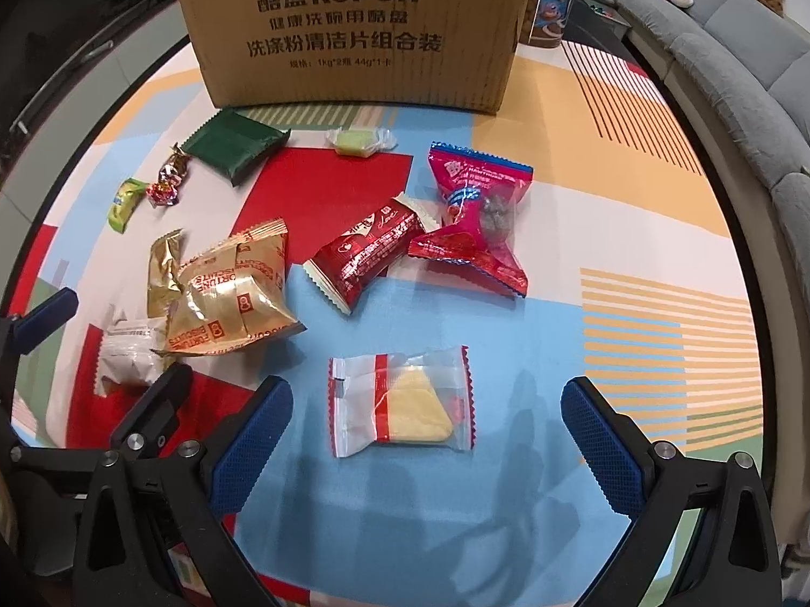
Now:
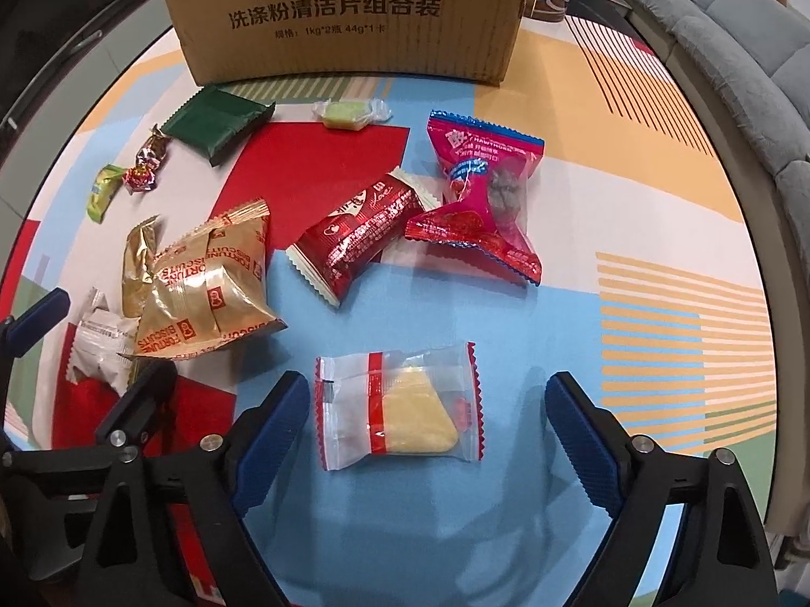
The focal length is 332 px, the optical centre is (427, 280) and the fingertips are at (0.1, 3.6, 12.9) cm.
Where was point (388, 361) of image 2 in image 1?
[393, 361]
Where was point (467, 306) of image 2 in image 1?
[461, 315]
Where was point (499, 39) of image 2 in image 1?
[495, 71]
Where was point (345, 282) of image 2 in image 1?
[356, 293]
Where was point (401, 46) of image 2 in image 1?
[406, 78]
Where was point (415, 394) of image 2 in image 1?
[415, 389]
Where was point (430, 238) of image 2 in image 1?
[430, 255]
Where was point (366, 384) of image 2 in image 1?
[373, 381]
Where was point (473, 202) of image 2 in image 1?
[467, 225]
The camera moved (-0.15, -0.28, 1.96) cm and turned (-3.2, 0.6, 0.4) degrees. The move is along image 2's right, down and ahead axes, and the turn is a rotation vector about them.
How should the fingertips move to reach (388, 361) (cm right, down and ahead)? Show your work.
In image 1: (393, 361)
Lens distortion: small
Corrected for the turn = (393, 361) rotated by (3.2, -0.6, -0.4) degrees = (390, 342)
Parallax in y = 342 - 361 = -19 px
Pixels from centre = 342 - 280 = 62 px
Depth = (focal length * move down - pixels from centre * move ahead) / parallax = (332 * (-0.28) - 62 * 1.96) / (-19) = (-92.96 - 121.52) / (-19) = -214.48 / (-19) = 11.3 cm
Right of the camera = (x - centre x) * depth / focal length = (388 - 427) * 11.3 / 332 = -1.3 cm
Down from the camera = (y - centre y) * depth / focal length = (361 - 280) * 11.3 / 332 = 2.8 cm
From the fingertips = (right, down, depth) - fingertips = (-1.3, 2.8, 11.3) - (0.1, 3.6, 12.9) = (-1.4, -0.8, -1.6) cm
Would closing now pinch that exact spot? maybe
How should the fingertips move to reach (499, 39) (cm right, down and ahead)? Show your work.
In image 1: (495, 71)
Lens distortion: too large to triangulate
Depth: about 15.5 cm
Right of the camera: about 4.3 cm
Down from the camera: about -14.2 cm
From the fingertips = (right, down, depth) - fingertips = (4.3, -14.2, 15.5) - (0.1, 3.6, 12.9) = (4.2, -17.8, 2.6) cm
Would closing now pinch that exact spot? no
